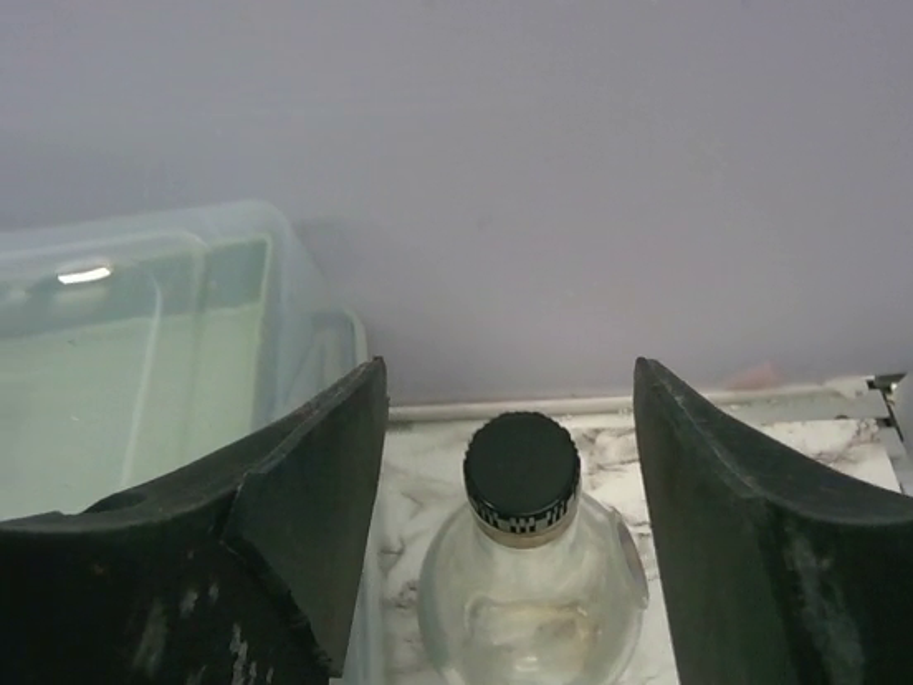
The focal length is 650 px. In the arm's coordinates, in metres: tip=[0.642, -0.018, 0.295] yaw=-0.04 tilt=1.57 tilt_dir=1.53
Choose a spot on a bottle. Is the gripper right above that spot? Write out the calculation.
Bottle: pixel (531, 578)
Spot straight below the gripper: (511, 416)
Offset right in the picture ≈ 0.005 m
Offset up in the picture ≈ -0.023 m
Picture right, in the arm's axes = (cos(yaw), sin(yaw)) = (cos(-0.04), sin(-0.04)) = (0.999, -0.040)
Picture up, in the arm's axes = (-sin(yaw), cos(yaw)) = (0.040, 0.999)
Move = offset right · picture right + offset up · picture up = 0.005 · (0.999, -0.040) + (-0.023) · (0.040, 0.999) = (0.004, -0.023) m
New position = tip + move = (0.642, -0.018) + (0.004, -0.023) = (0.646, -0.041) m
Distance to move = √(0.004² + (-0.023)²) = 0.023 m
Lined up (within 0.02 m)? 0.023 ≥ 0.02, so no
